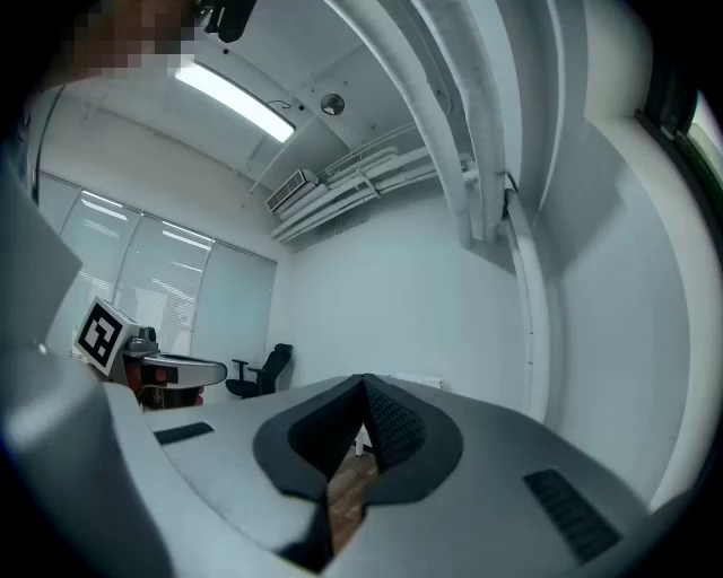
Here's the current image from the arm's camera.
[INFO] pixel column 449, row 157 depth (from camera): 59.4 cm.
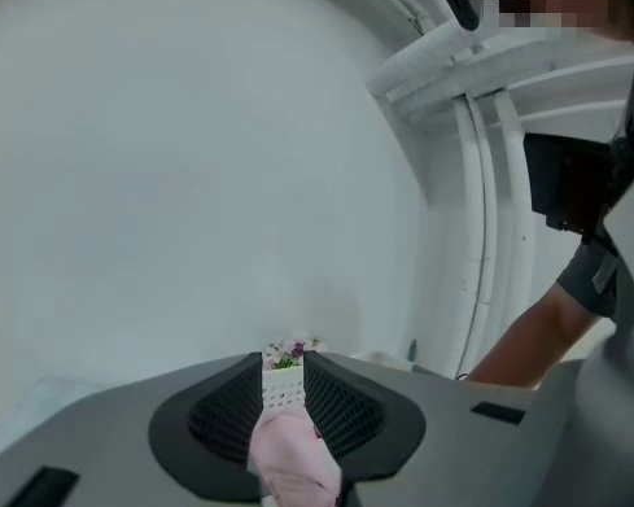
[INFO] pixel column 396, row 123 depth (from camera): 89.3 cm.
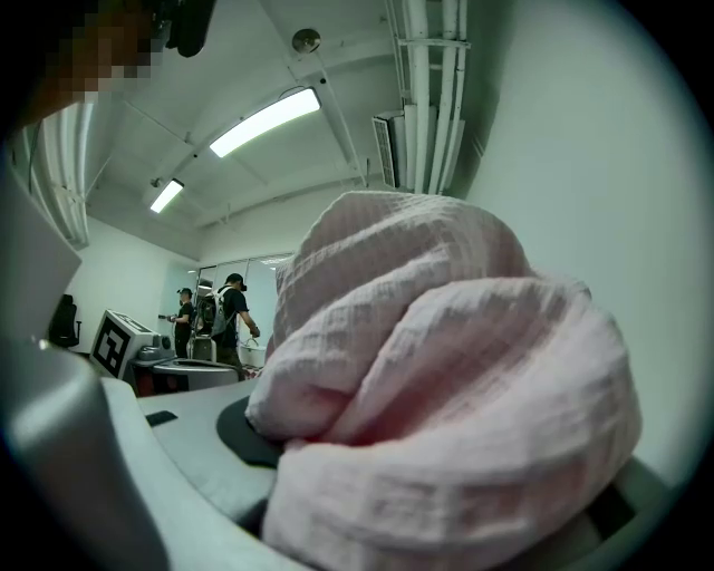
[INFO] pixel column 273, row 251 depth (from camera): 271.6 cm.
